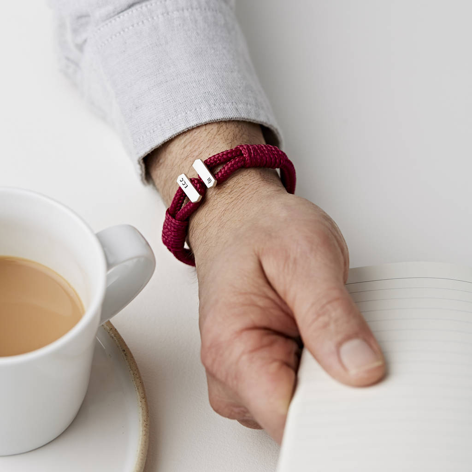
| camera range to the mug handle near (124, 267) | 15 in |
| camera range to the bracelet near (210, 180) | 18 in |
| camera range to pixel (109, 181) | 20 in |
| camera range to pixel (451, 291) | 15 in |
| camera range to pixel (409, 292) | 15 in |
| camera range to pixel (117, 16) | 20 in |
